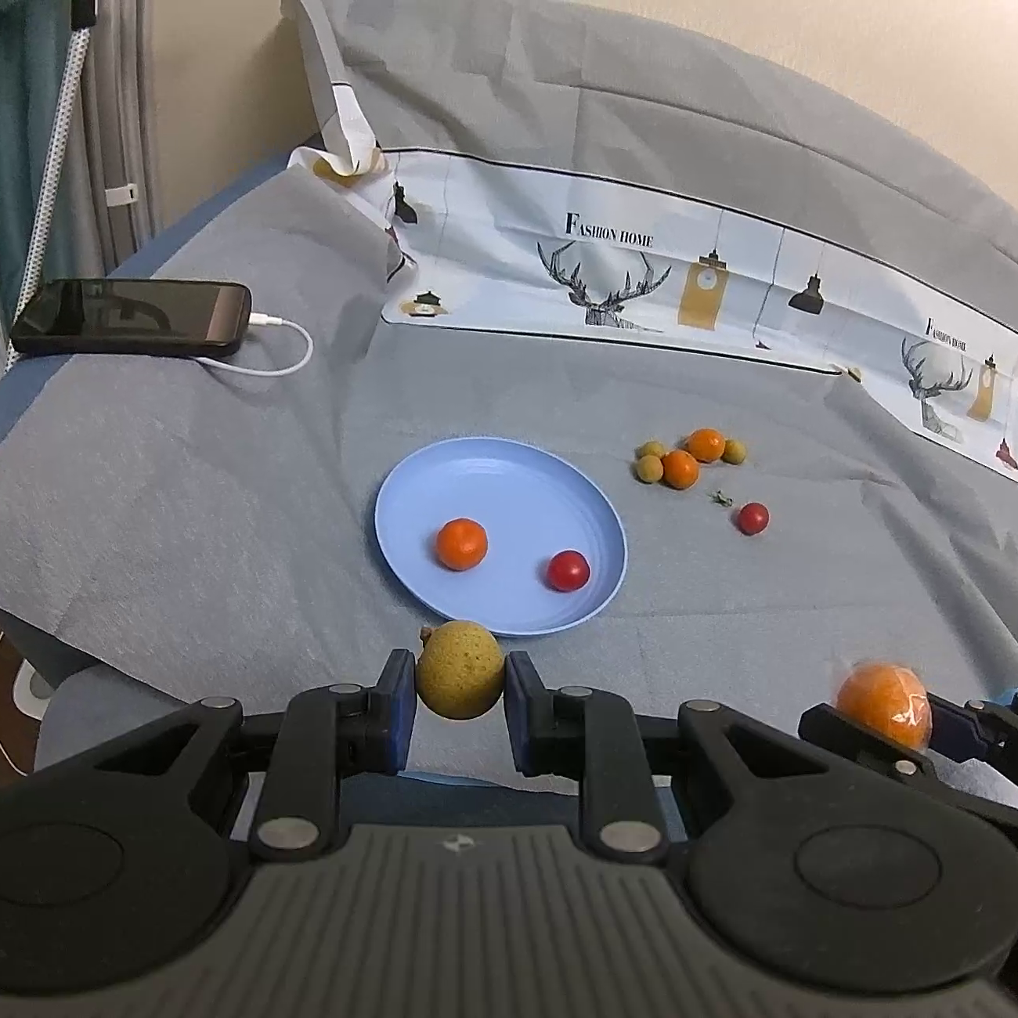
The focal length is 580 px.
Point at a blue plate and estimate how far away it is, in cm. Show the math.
Pixel: (401, 502)
Edges: (376, 496), (624, 575)
Span in pixels = sqrt((624 - 376)**2 + (575 - 496)**2) = 260 px
Real span ~ 19.9 cm
Depth = focal length * real span / span in pixels = 580 * 19.9 / 260 = 44.4 cm
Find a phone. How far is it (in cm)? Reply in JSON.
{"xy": [135, 318], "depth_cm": 31.2}
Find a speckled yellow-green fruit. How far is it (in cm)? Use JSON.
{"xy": [461, 680], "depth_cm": 13.0}
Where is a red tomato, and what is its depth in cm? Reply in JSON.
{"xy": [569, 570], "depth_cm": 42.6}
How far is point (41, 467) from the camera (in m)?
0.240
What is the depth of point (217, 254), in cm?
39.0
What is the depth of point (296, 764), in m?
0.075
